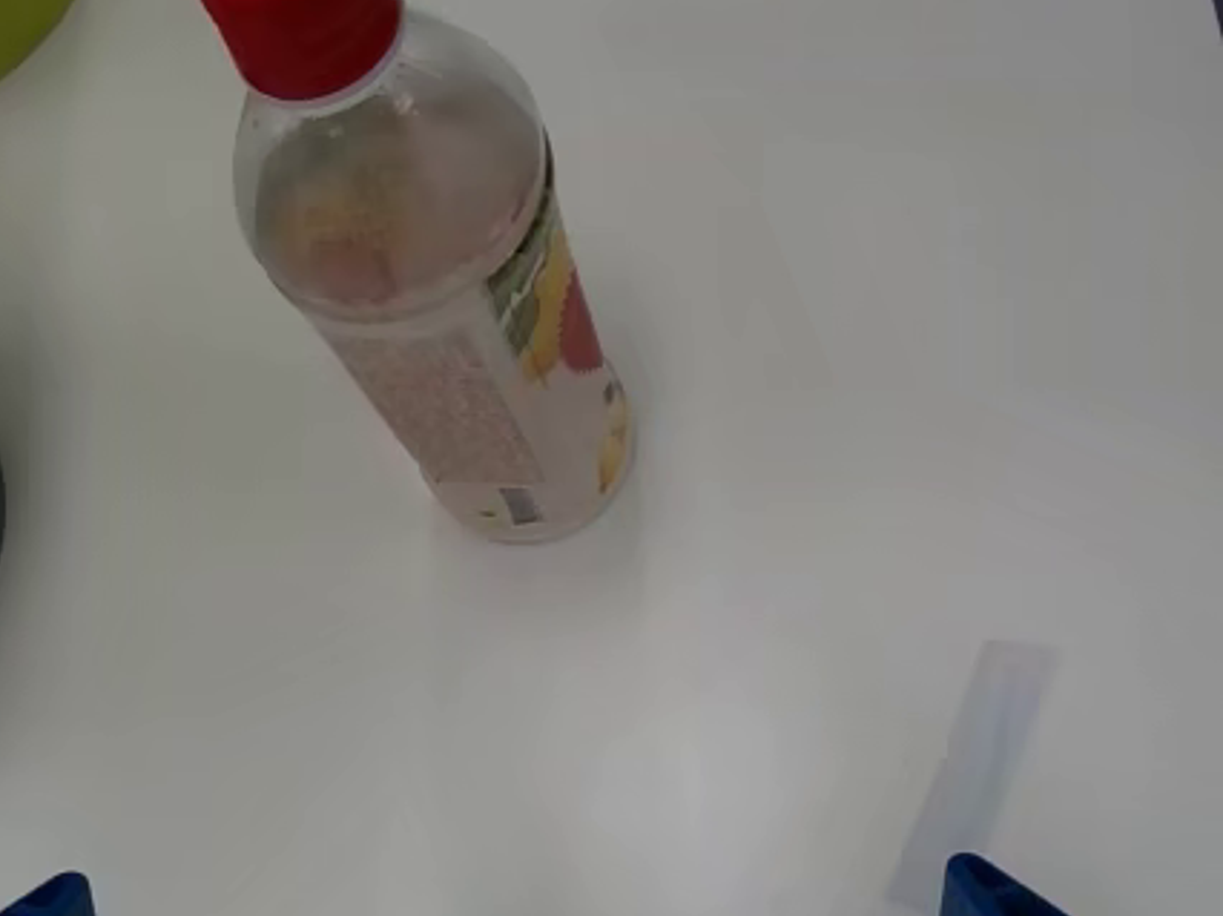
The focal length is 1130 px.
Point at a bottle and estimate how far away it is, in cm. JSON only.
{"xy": [411, 193], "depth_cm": 21.4}
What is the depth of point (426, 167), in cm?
21.2
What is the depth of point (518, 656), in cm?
35.8
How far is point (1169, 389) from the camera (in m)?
0.34
